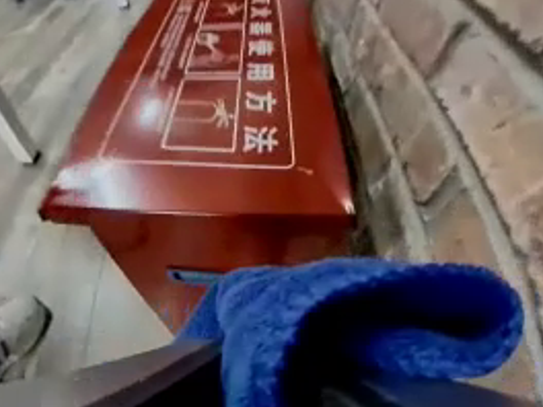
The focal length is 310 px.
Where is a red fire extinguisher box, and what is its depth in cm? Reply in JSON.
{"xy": [204, 165], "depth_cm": 18.6}
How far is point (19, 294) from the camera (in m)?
0.65
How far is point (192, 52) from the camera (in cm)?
26.9
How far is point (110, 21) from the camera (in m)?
1.45
